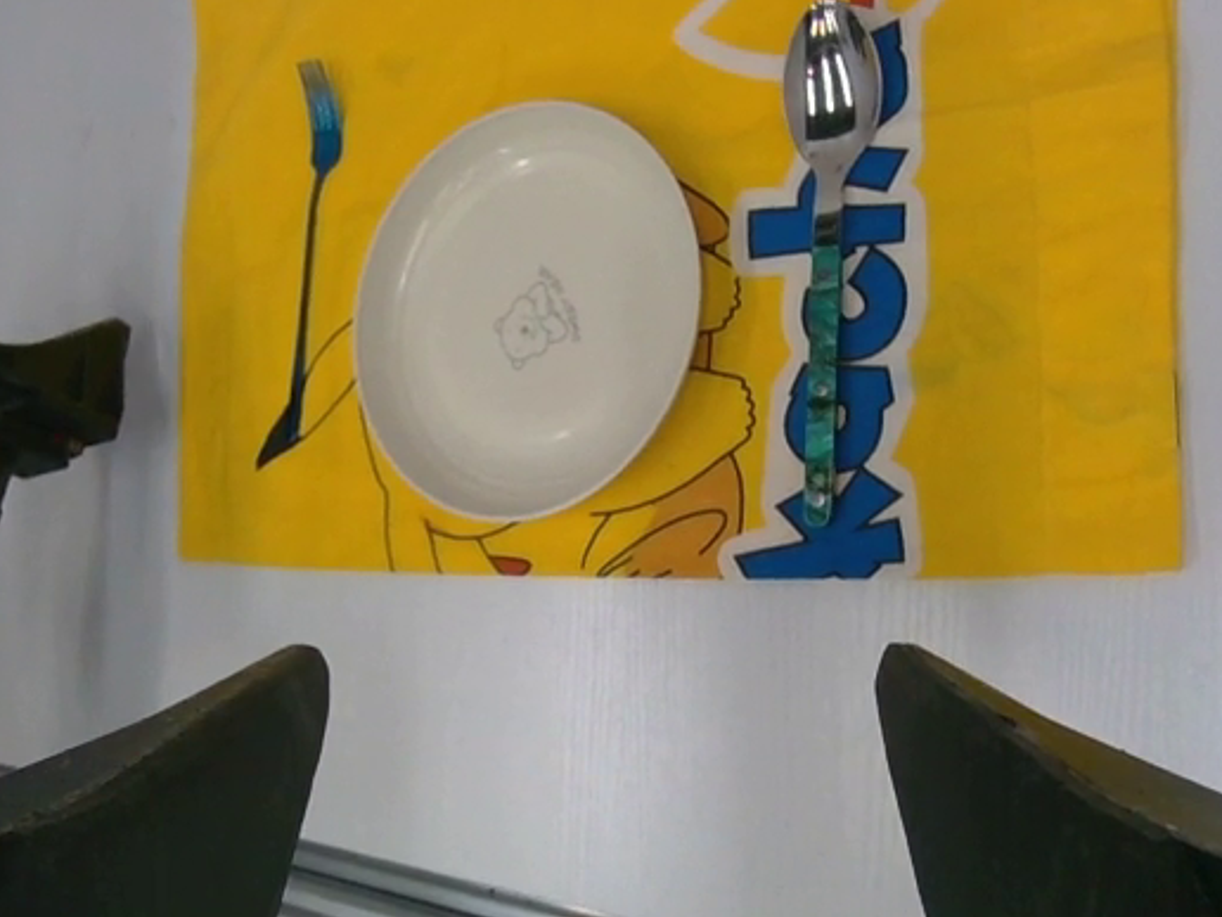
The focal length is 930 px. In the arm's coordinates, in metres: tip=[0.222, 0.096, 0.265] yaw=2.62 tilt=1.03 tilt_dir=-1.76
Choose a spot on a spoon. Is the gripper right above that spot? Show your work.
Spoon: pixel (820, 268)
Spot straight below the gripper: (915, 627)
Error right in the picture ≈ -0.032 m
Error up in the picture ≈ 0.149 m
Picture right, in the arm's axes = (cos(yaw), sin(yaw)) = (cos(2.62), sin(2.62)) = (-0.867, 0.498)
Picture up, in the arm's axes = (-sin(yaw), cos(yaw)) = (-0.498, -0.867)
Move = error right · picture right + error up · picture up = -0.032 · (-0.867, 0.498) + 0.149 · (-0.498, -0.867) = (-0.046, -0.145) m
New position = tip + move = (0.222, 0.096) + (-0.046, -0.145) = (0.176, -0.049) m
Distance to move = √((-0.046)² + (-0.145)²) = 0.152 m
Lined up (within 0.02 m)? 0.152 ≥ 0.02, so no
